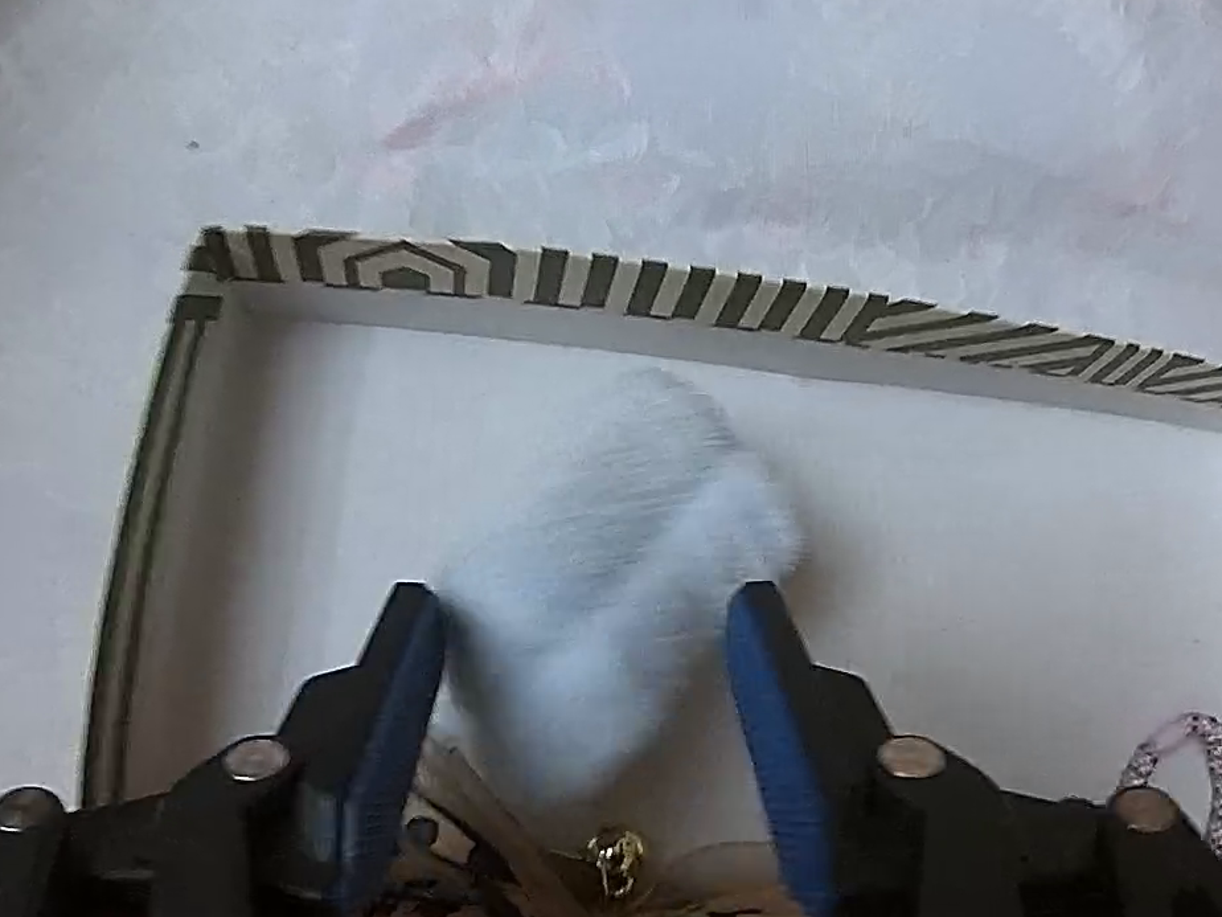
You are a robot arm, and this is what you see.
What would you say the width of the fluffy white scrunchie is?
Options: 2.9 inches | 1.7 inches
1.7 inches
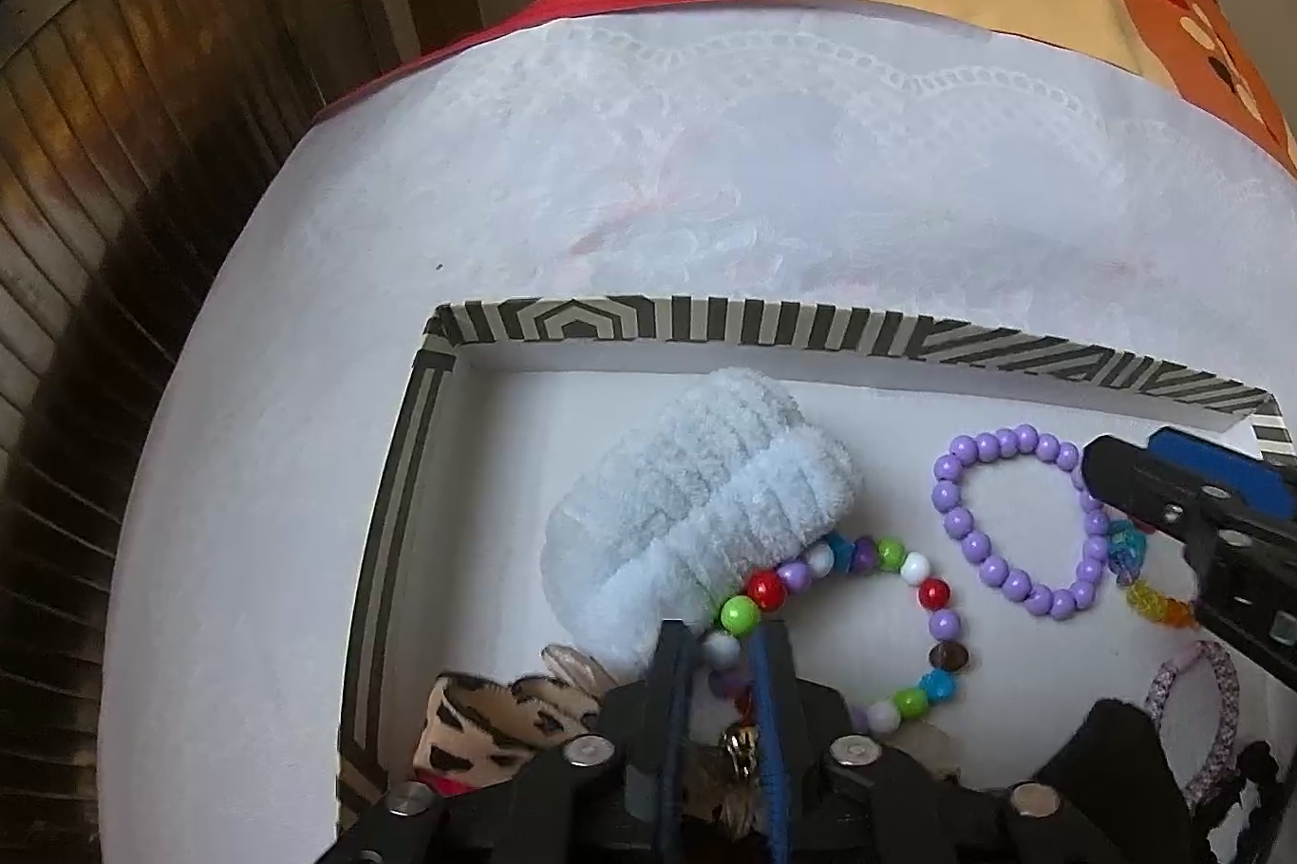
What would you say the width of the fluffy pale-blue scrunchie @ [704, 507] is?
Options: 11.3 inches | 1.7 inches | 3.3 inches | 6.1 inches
1.7 inches
